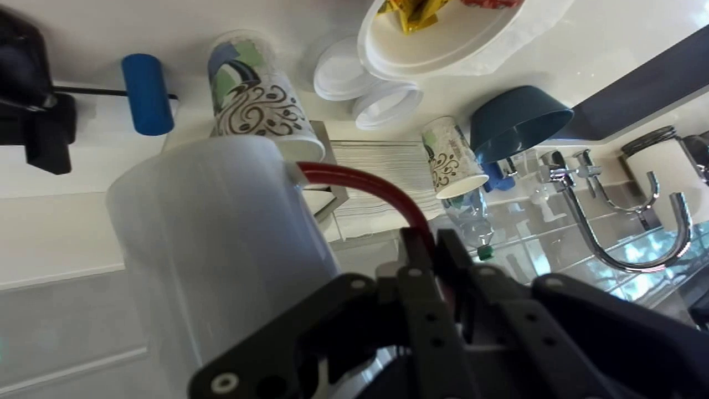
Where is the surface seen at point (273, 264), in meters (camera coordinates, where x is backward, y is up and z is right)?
(-0.145, -0.022, -0.030)

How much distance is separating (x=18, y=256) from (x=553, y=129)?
2.533 feet

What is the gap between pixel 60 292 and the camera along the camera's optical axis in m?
0.48

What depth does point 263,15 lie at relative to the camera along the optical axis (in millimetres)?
335

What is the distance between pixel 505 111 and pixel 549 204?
57.2 centimetres

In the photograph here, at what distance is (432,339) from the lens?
89 mm

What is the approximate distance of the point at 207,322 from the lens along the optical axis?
0.14 meters

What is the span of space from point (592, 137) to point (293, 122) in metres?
1.11

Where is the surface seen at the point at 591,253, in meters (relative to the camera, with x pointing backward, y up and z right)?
(-1.149, -0.145, 0.660)

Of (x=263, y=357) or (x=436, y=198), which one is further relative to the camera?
(x=436, y=198)

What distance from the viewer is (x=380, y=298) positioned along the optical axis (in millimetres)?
120

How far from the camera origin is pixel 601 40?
1.901ft

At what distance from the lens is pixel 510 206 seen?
1.00 metres

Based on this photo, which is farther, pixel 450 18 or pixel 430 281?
pixel 450 18

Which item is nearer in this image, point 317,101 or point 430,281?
point 430,281

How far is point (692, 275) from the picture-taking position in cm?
144.9

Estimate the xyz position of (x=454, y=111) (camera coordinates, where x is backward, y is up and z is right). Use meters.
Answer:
(-0.640, 0.143, 0.153)

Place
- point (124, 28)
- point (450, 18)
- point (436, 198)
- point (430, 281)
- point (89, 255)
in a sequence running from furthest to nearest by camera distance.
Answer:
1. point (436, 198)
2. point (89, 255)
3. point (450, 18)
4. point (124, 28)
5. point (430, 281)

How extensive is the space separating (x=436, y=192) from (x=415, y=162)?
62mm

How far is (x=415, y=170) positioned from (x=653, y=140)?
1078 millimetres

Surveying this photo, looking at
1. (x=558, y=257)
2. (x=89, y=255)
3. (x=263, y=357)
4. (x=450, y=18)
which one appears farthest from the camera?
(x=558, y=257)

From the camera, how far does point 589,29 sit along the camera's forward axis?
1.757 feet

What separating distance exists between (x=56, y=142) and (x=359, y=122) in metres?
0.31
